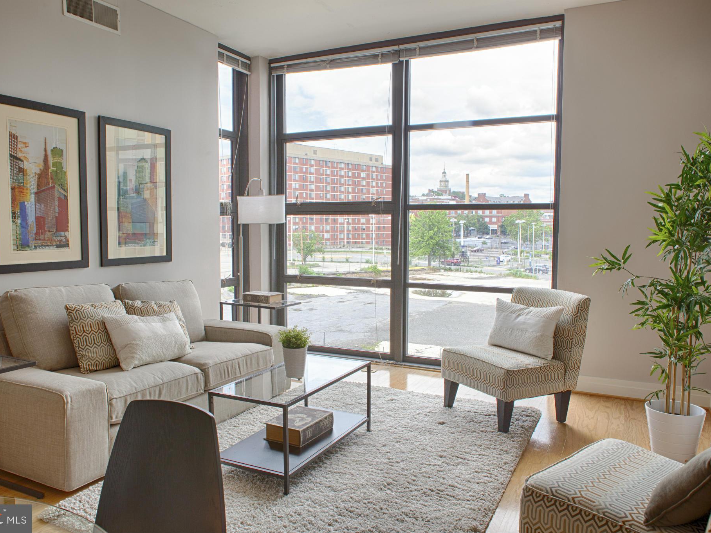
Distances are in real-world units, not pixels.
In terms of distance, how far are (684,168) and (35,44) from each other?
12.8 ft

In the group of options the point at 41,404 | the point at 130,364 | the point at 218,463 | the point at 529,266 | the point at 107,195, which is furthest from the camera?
the point at 529,266

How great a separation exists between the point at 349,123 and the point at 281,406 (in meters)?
3.32

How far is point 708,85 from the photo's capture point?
375cm

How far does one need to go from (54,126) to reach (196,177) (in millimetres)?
1316

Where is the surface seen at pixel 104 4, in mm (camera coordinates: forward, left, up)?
(3597, 1700, 1774)

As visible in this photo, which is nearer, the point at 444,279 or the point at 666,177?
the point at 666,177

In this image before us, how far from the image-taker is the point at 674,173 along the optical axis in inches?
153

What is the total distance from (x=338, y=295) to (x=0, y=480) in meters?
3.21

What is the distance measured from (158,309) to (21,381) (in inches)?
40.4

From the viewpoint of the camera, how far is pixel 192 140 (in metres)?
4.44

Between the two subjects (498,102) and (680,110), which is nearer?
(680,110)

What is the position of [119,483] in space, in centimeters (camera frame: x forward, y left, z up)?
(131, 58, -53)

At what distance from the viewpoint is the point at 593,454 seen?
210 cm

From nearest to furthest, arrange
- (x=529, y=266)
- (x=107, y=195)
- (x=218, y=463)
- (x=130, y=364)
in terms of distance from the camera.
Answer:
(x=218, y=463) → (x=130, y=364) → (x=107, y=195) → (x=529, y=266)

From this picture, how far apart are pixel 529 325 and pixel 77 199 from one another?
121 inches

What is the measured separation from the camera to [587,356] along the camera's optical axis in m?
4.19

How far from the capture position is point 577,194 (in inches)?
163

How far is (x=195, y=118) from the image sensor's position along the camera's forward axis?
445 cm

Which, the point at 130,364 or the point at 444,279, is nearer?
the point at 130,364

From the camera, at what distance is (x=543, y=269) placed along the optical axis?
4437 millimetres

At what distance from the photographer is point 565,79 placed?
13.6ft

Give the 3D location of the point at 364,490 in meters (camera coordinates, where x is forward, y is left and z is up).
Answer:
(2.54, -0.04, -1.06)
